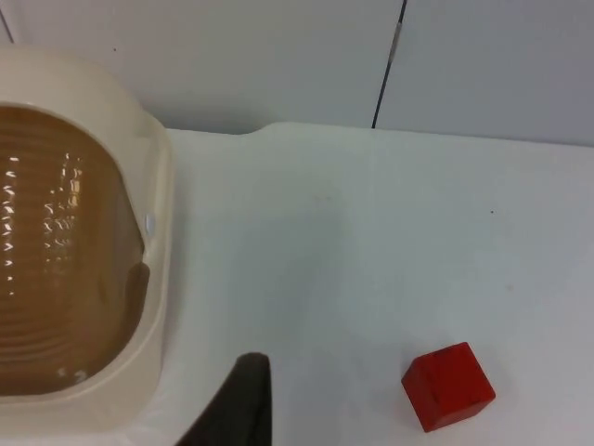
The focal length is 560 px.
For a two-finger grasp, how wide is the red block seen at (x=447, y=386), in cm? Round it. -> Somewhere near 7 centimetres.
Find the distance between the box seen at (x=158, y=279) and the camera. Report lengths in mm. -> 390 millimetres or so.
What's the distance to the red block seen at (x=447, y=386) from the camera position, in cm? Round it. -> Around 45 centimetres.
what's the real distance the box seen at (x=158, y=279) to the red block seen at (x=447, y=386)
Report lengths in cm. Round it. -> I'd say 24 centimetres.
